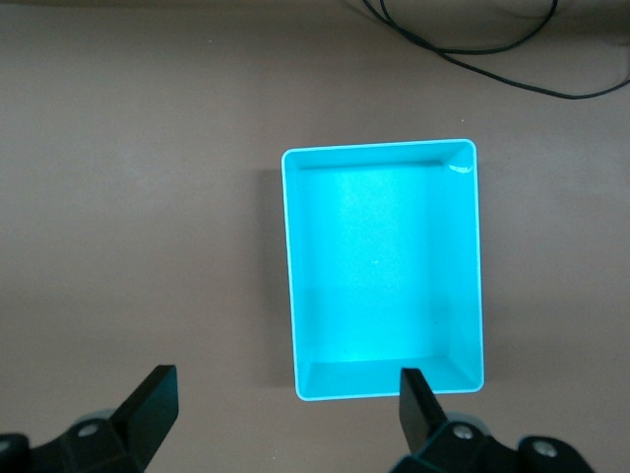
the bin at <383, 275> or the point at <467, 279> nearer to camera point at <467, 279>
Estimate how far from the lens the point at <329, 296> is. Report lengths in inches. Digits only. 22.6
How far away does the point at <409, 316> sit from the point where this was shot? Report lengths in inches. Digits only. 22.6
Estimate the distance between the camera and the point at <327, 327>. Report lengths in inches. Digits only. 22.7
